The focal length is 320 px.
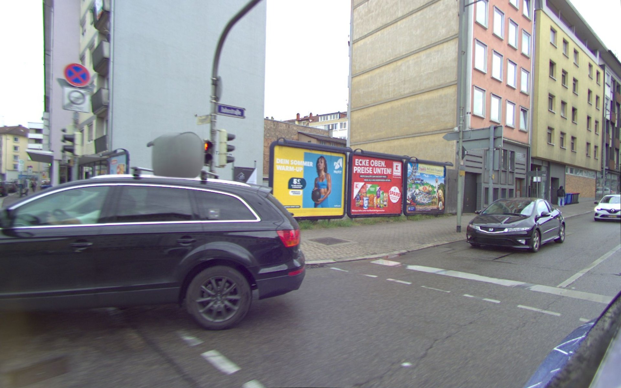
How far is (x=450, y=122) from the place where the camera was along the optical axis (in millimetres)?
20109

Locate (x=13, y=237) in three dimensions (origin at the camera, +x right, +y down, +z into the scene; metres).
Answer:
(-3.01, 0.47, 3.30)

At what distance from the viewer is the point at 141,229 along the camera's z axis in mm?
3492

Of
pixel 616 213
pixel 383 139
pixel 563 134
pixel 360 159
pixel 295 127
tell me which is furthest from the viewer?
pixel 295 127

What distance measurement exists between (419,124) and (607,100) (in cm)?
3215

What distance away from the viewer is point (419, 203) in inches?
661

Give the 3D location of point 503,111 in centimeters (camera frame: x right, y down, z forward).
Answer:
(1375, -530, 2235)

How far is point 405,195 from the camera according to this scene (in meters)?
16.1

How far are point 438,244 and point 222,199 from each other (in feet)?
26.4

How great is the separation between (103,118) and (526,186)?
105 ft

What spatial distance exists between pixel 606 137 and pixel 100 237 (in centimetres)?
5102

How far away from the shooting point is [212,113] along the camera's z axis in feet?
24.9

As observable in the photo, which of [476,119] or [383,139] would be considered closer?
[476,119]

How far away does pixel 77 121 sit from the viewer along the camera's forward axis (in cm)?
2642

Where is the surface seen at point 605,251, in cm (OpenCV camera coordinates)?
(800, 156, 858)

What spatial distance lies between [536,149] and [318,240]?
80.5 ft

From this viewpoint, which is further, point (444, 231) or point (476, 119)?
point (476, 119)

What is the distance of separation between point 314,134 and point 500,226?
164ft

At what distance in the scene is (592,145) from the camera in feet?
115

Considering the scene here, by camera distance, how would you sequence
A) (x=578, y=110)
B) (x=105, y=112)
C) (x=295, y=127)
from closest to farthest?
(x=105, y=112) → (x=578, y=110) → (x=295, y=127)

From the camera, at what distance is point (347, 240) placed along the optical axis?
9.98 metres

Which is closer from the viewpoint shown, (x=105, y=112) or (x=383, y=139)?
(x=105, y=112)

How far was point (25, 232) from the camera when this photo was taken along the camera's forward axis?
3.25 metres
